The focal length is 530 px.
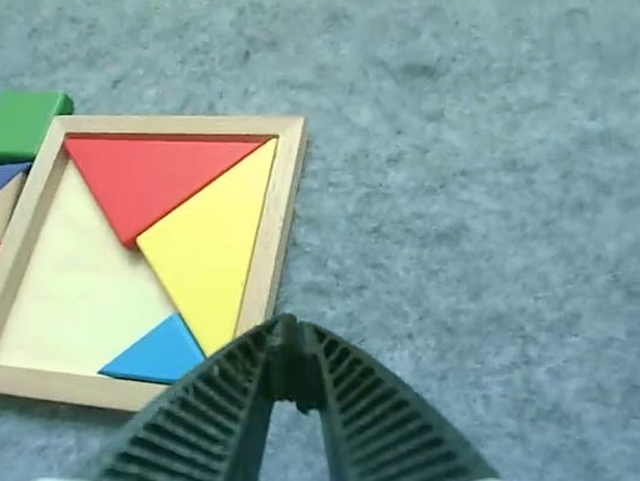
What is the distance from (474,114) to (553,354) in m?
0.095

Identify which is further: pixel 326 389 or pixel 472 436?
pixel 472 436

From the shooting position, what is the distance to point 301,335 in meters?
0.120

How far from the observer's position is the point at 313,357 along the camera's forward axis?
0.113 m

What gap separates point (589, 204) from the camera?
183 mm

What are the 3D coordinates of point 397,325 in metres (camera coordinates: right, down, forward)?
(0.026, 0.029, 0.182)

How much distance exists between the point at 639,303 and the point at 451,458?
0.115m

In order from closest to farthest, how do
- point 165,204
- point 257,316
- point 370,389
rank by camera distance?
point 370,389 → point 257,316 → point 165,204

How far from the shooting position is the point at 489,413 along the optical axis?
165mm

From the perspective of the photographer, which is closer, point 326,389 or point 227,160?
point 326,389

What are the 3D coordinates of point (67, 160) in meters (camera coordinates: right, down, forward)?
(-0.112, -0.036, 0.241)

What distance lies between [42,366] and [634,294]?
206mm

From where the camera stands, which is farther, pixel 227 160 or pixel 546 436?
pixel 227 160

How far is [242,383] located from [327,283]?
94 millimetres

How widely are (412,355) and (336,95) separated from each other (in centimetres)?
11.4

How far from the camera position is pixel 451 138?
0.677 feet

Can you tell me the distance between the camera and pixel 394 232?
0.643 feet

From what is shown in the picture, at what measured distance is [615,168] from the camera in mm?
186

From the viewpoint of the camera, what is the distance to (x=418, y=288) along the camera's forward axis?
185mm

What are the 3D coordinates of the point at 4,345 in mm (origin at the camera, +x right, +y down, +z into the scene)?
(-120, 40, 209)

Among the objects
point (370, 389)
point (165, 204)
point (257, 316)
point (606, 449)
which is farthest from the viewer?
point (165, 204)

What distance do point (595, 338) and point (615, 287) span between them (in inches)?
0.72

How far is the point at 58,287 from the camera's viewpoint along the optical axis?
8.48 inches
